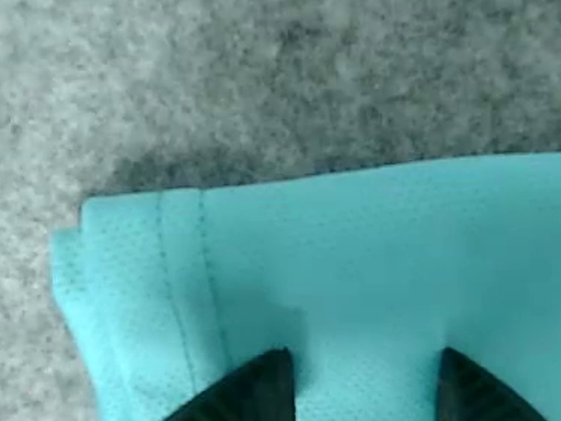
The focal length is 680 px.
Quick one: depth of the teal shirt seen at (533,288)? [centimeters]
11.3
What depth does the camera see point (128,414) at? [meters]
0.121
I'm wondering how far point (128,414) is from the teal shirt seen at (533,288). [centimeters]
7.4
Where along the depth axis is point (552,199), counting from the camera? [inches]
4.3
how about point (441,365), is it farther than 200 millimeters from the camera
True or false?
false
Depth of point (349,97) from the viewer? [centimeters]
11.1
